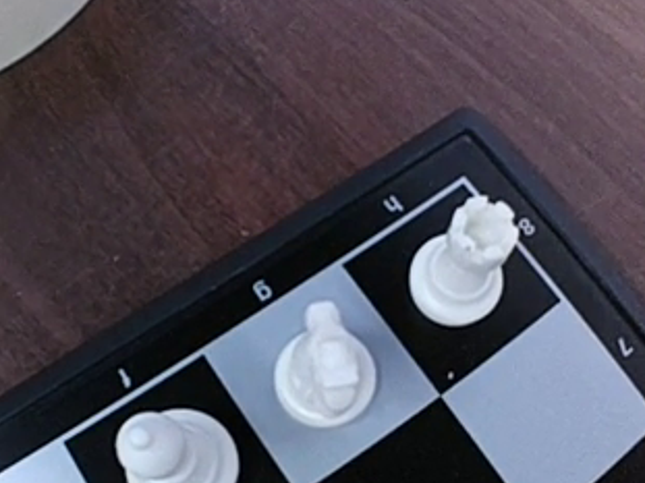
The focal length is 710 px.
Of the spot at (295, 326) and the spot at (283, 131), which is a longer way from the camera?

Depth comparison of the spot at (295, 326) and the spot at (283, 131): the farther is the spot at (283, 131).

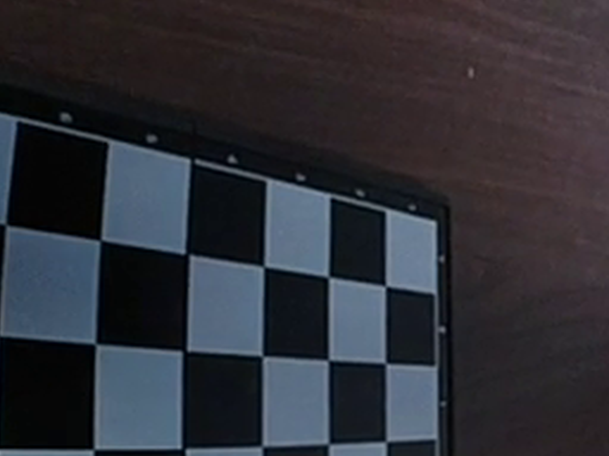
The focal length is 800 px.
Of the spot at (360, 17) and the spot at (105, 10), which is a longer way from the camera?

Depth comparison of the spot at (360, 17) and the spot at (105, 10): the farther is the spot at (360, 17).

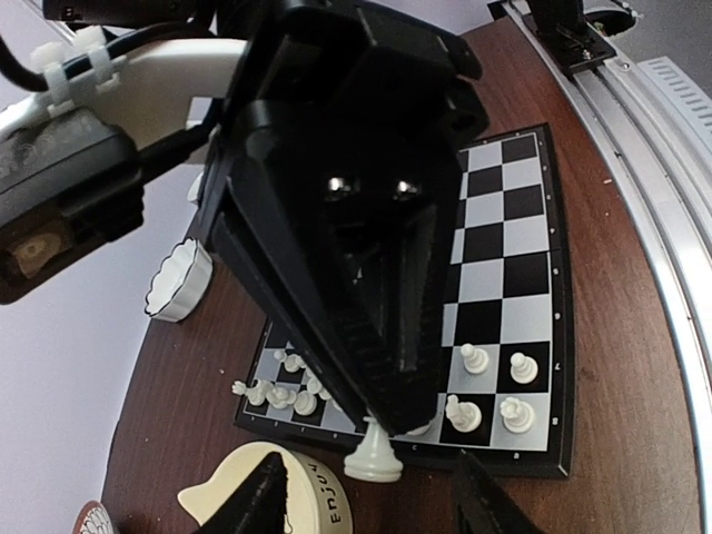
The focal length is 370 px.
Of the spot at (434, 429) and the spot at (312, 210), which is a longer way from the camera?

Depth comparison of the spot at (434, 429) and the spot at (312, 210): the farther is the spot at (434, 429).

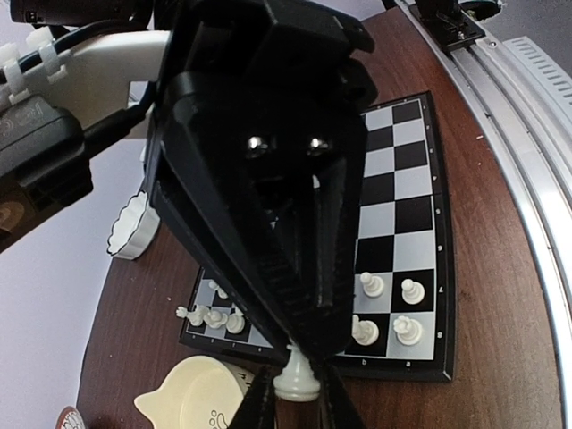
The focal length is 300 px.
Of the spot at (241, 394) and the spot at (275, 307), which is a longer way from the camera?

Depth comparison of the spot at (241, 394) and the spot at (275, 307): the farther is the spot at (241, 394).

